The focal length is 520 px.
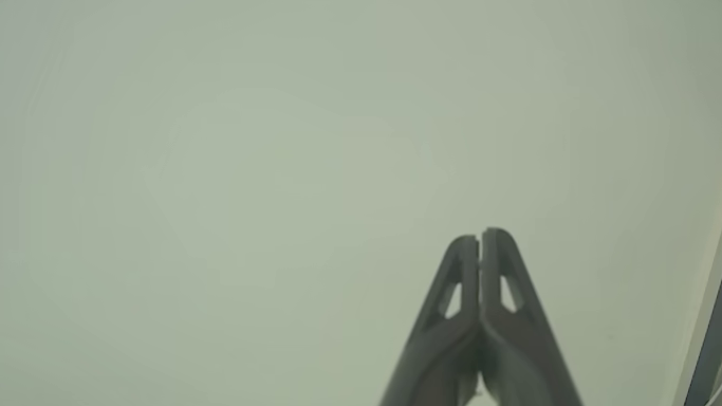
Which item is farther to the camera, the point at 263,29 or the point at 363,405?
the point at 363,405

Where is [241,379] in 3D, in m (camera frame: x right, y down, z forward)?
(-0.190, 0.286, 0.903)

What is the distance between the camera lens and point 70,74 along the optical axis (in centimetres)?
68.6

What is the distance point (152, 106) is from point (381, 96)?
0.276 meters

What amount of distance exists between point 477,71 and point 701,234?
17.74 inches

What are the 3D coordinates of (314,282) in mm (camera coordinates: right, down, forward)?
(-67, 119, 808)

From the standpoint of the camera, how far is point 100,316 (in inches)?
33.69

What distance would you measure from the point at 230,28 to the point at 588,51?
0.435 meters

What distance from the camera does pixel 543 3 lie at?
23.53 inches

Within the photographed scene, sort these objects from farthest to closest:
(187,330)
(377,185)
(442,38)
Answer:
1. (187,330)
2. (377,185)
3. (442,38)

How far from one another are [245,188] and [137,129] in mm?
144

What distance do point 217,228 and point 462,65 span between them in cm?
40.4

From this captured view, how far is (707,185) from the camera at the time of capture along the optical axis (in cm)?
68.7

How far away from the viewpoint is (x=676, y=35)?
0.596 m

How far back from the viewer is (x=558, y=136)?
2.205 feet

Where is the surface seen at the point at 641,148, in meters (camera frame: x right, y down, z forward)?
(0.393, -0.079, 0.670)

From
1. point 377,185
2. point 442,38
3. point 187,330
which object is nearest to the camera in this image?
point 442,38

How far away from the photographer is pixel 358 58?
64.9cm

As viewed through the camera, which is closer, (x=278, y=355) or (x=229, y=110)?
(x=229, y=110)

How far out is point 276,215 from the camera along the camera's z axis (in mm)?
758

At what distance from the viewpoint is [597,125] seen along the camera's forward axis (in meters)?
0.660

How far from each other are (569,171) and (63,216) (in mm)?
687

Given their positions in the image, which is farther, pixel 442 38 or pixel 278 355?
pixel 278 355
